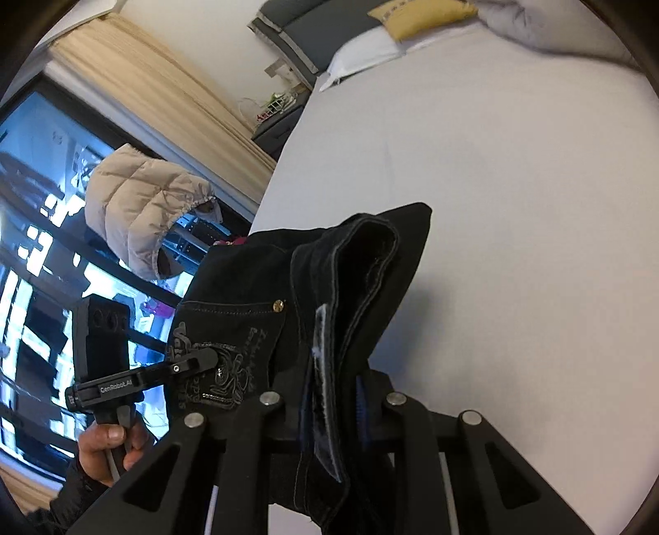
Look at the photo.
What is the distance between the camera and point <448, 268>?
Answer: 0.229 meters
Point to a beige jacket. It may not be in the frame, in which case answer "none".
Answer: <139, 205>
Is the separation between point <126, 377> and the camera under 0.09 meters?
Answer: no
